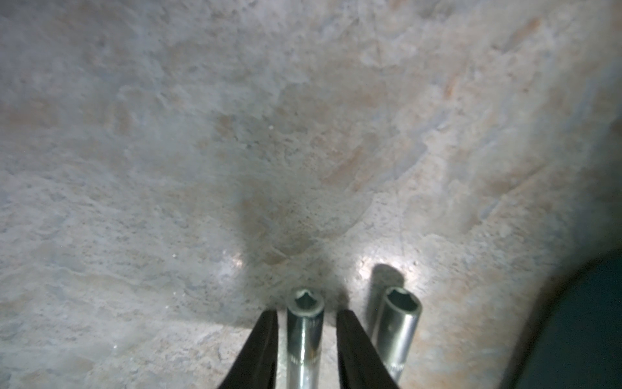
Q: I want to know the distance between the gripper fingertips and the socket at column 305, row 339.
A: It's 1.2 cm.
